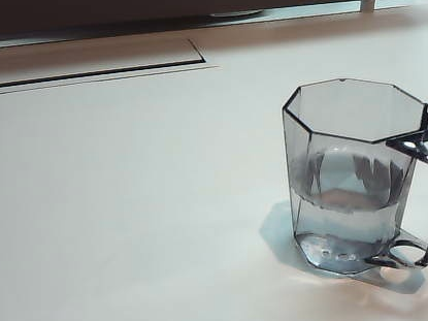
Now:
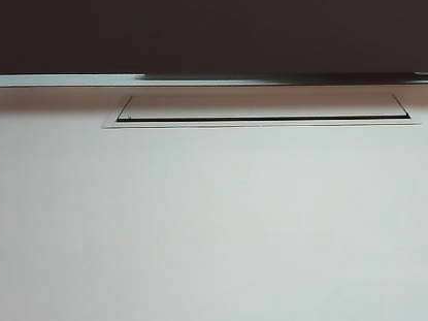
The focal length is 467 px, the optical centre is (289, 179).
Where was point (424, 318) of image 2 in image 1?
[207, 257]
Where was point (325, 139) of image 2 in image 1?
[113, 95]
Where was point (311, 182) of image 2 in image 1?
[95, 142]
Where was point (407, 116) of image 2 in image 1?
[203, 60]
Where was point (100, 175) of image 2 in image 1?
out of view
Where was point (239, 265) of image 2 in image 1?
[2, 248]
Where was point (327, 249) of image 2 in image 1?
[109, 210]
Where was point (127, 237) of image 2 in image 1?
out of view
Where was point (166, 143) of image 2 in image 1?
out of view
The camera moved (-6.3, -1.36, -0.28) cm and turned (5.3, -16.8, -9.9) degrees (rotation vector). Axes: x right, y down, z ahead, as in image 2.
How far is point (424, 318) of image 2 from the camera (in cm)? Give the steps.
In image 1: (207, 257)
Lens distortion: small
With the camera's turn undone = (207, 257) rotated by (-5.3, 16.8, 9.9) degrees = (328, 297)
Disparity in x = 328 - 424 = -96 px
Pixels from centre = 328 - 289 = 39 px
Depth = (focal length * move right - pixels from centre * move ahead) / disparity = (467 * (-6.3) - 39 * (-0.28)) / (-96) = (-2942.1 - (-10.92)) / (-96) = -2931.18 / (-96) = 30.5 cm
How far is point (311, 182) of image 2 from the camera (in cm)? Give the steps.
In image 1: (95, 142)
Lens distortion: small
With the camera's turn undone = (95, 142) rotated by (-5.3, 16.8, 9.9) degrees = (247, 167)
Disparity in x = 247 - 311 = -64 px
Pixels from centre = 247 - 289 = -42 px
Depth = (focal length * move right - pixels from centre * move ahead) / disparity = (467 * (-6.3) - (-42) * (-0.28)) / (-64) = (-2942.1 - 11.76) / (-64) = -2953.86 / (-64) = 46.2 cm
